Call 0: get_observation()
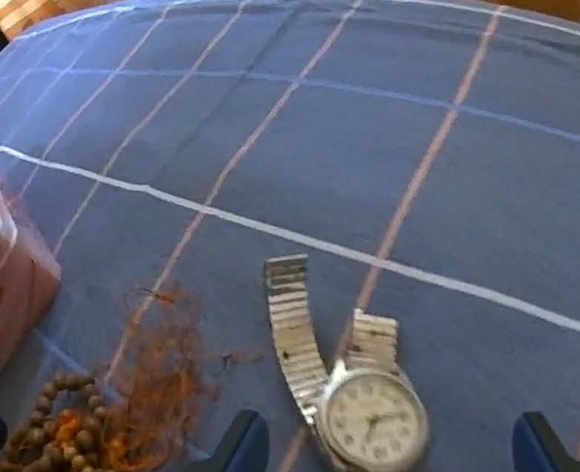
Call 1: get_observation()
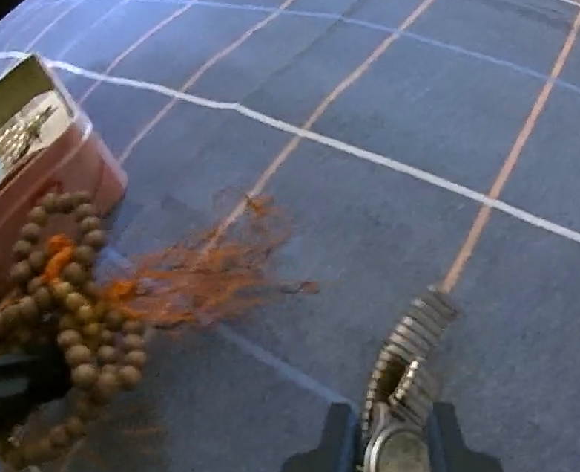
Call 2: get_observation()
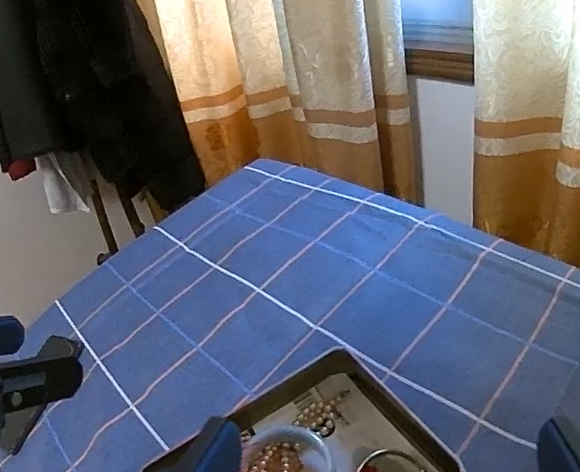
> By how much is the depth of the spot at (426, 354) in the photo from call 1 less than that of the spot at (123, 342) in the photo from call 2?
36.0 cm
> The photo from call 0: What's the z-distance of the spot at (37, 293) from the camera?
20.9 cm
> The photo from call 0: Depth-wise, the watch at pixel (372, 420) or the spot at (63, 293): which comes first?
the watch at pixel (372, 420)
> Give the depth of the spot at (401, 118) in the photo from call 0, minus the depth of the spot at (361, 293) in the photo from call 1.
5.2 cm
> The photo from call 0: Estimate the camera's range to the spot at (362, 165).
19.6 cm
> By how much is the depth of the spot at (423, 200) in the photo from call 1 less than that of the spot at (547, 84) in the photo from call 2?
47.6 cm
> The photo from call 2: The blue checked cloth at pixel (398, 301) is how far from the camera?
43.3 cm
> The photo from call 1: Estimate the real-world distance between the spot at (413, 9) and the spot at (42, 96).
25.8 cm
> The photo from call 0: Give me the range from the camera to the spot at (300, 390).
14.4 cm
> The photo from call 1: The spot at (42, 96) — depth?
28.7 cm
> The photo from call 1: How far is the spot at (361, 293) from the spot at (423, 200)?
4.5 cm
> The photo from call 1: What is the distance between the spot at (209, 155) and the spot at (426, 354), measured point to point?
13.7 cm
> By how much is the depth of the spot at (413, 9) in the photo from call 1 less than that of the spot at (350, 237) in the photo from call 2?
28.3 cm
